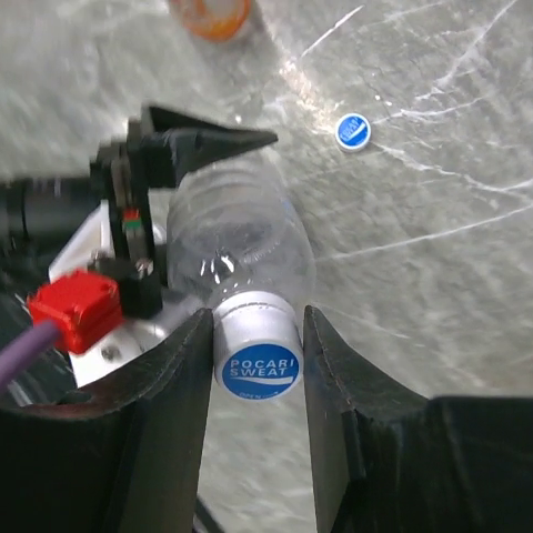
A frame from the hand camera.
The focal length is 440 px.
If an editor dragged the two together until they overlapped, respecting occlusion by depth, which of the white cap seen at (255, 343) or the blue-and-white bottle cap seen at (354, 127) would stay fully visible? the white cap
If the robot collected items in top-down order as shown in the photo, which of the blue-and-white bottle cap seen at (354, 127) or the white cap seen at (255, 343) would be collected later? the white cap
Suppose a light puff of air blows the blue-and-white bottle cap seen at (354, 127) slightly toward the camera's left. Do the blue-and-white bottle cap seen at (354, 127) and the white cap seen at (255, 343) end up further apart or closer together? closer together
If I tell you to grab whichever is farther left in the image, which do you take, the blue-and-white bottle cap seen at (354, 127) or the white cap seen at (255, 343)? the white cap
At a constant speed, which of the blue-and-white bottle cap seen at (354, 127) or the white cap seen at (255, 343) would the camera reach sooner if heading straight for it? the white cap
